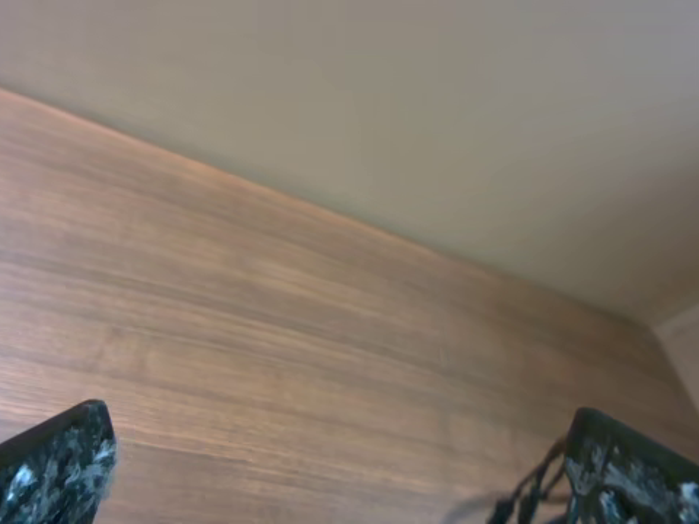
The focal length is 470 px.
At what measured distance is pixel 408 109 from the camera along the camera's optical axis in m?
0.613

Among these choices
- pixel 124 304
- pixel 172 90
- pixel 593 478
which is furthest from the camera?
pixel 172 90

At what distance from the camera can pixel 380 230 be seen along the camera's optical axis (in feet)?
2.442

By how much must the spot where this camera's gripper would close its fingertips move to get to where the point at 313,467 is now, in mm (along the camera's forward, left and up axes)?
(353, 32, -163)

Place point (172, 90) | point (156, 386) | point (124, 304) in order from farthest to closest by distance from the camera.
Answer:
point (172, 90)
point (124, 304)
point (156, 386)

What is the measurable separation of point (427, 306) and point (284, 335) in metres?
0.240

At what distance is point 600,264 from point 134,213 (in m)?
0.752

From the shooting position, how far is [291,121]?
2.038 feet

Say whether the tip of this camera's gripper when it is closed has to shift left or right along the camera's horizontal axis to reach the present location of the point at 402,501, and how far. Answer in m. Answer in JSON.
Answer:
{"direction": "right", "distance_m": 0.055}

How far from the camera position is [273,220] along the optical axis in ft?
2.104

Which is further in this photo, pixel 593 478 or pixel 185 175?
pixel 185 175

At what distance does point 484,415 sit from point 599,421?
1.814 feet

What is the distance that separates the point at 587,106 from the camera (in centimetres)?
61.4

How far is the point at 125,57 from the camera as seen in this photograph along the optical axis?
1.812 feet

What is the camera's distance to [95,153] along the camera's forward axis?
56.8cm

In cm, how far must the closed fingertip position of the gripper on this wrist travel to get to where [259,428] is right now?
38.4

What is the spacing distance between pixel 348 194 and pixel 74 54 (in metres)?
0.387

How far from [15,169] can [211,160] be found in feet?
0.759

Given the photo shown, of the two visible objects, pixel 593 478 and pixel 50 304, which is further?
pixel 50 304

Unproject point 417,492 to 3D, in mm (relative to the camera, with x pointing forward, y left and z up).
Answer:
(484, -70, -238)

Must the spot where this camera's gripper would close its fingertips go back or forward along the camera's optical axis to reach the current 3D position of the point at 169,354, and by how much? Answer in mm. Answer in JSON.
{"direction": "forward", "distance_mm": 357}

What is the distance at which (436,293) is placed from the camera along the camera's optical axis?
708 mm

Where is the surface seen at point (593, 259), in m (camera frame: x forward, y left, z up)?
(0.825, -0.427, 0.004)

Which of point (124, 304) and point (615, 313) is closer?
point (124, 304)

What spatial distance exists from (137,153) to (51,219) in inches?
6.10

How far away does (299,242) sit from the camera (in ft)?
2.098

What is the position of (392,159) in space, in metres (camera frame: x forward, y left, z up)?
(0.668, -0.061, 0.145)
